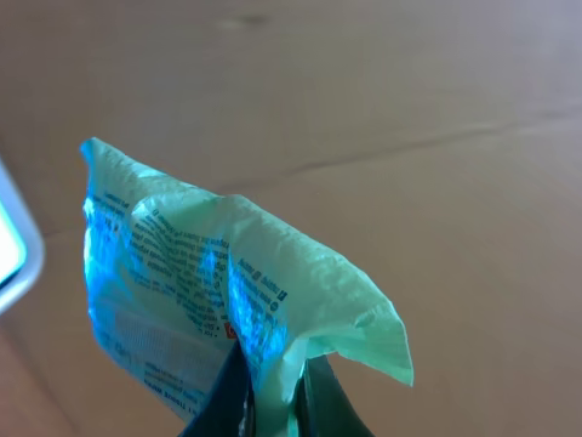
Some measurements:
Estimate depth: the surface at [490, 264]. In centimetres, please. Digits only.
32.1
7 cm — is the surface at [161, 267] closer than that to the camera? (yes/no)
no
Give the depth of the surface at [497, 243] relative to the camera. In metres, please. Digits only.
0.314
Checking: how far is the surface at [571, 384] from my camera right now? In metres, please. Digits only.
0.389
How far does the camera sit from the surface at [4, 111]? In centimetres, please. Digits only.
23.2
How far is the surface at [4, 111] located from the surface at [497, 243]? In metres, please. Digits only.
0.358
